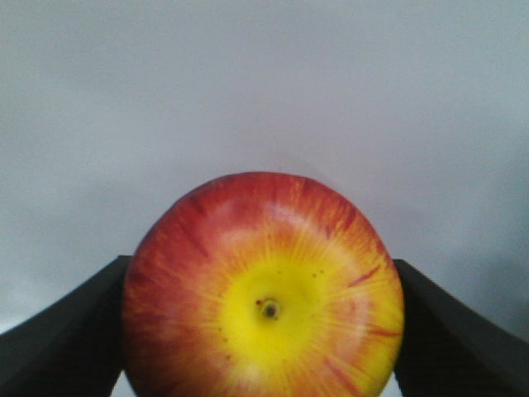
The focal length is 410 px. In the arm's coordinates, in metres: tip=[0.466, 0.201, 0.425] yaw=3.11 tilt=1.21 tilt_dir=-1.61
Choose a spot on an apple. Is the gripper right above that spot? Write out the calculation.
Apple: pixel (264, 280)
Where the gripper would land: (261, 285)
Gap right in the image ≈ -0.001 m
Gap up in the image ≈ -0.015 m
Image right, in the arm's axes = (cos(yaw), sin(yaw)) = (cos(3.11), sin(3.11)) = (-1.000, 0.032)
Image up, in the arm's axes = (-sin(yaw), cos(yaw)) = (-0.032, -1.000)
Move = gap right · image right + gap up · image up = -0.001 · (-1.000, 0.032) + (-0.015) · (-0.032, -1.000) = (0.001, 0.015) m
Target = tip + move = (0.466, 0.201) + (0.001, 0.015) = (0.467, 0.216) m
Length of the move = √(0.001² + 0.015²) = 0.015 m
Lined up (within 0.02 m)? 0.015 < 0.02, so yes
